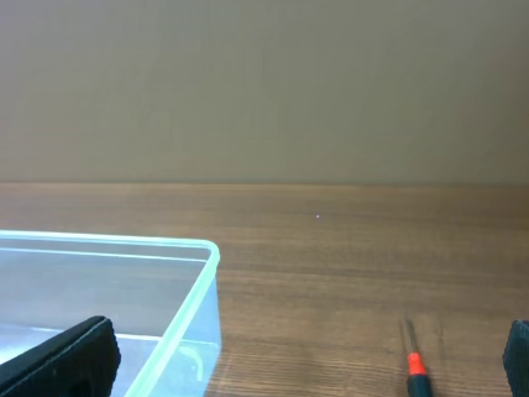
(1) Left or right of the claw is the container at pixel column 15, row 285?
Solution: I'd say left.
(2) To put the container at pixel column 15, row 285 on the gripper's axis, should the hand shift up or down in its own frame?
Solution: Move down.
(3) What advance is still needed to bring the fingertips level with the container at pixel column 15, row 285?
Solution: It's 222 millimetres.
